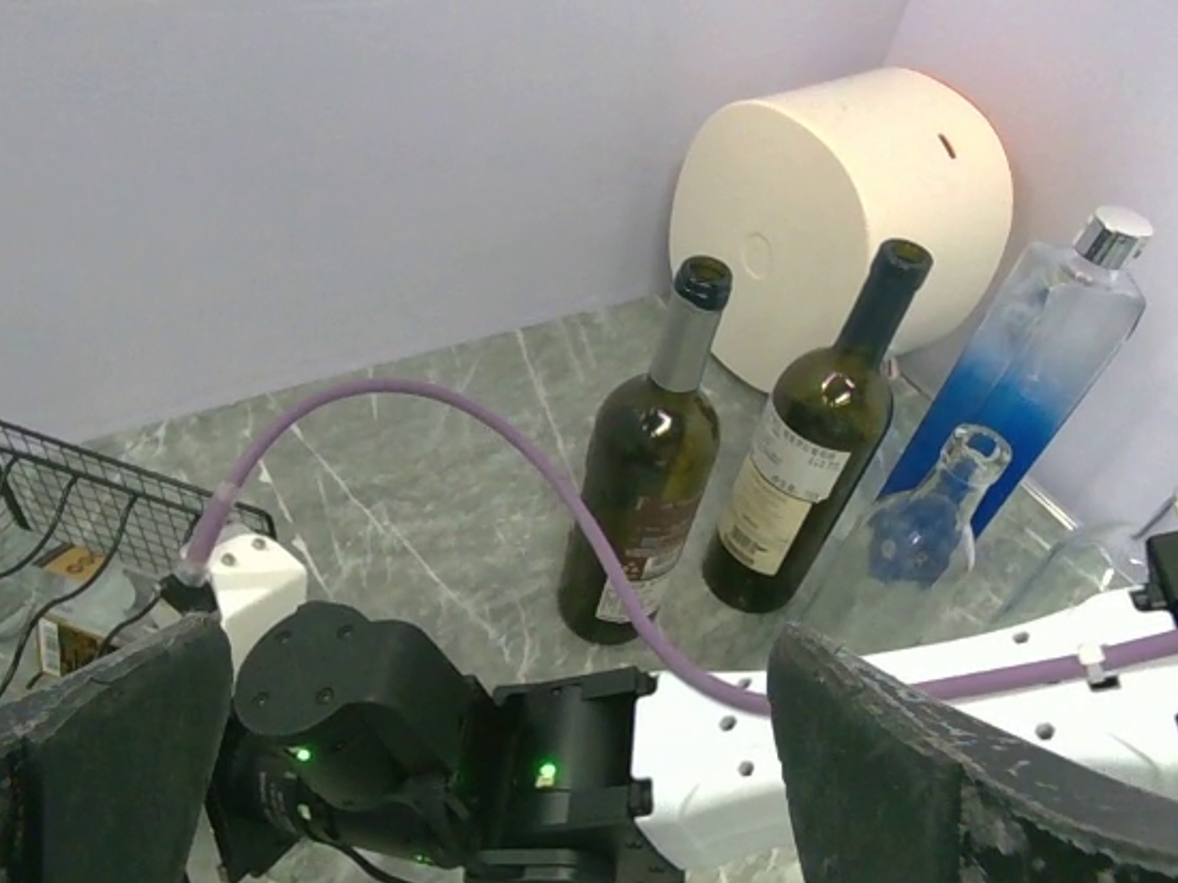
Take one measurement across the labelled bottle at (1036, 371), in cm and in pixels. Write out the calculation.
Actual size: about 7.5 cm
Endpoints: (976, 331), (1079, 399)
Apparent size = sqrt((1079 - 976)^2 + (399 - 331)^2) = 123 px
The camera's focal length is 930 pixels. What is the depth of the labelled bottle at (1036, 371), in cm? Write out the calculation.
Distance = focal length * actual size / apparent size = 930 * 7.5 / 123 = 56.7 cm
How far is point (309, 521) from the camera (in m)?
0.700
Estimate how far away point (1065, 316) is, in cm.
53.5
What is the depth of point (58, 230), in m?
0.610
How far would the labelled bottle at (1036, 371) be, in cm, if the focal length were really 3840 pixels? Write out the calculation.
Distance = focal length * actual size / apparent size = 3840 * 7.5 / 123 = 234.1 cm
